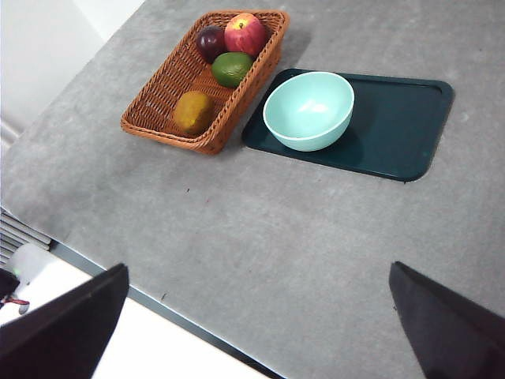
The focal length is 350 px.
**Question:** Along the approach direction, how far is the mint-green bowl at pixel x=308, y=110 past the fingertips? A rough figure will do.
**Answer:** Roughly 17 in

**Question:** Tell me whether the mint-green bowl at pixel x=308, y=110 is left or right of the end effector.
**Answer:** Right

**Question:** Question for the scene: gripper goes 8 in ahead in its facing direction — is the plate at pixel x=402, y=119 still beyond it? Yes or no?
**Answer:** Yes

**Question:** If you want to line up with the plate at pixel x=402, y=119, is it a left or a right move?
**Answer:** Right

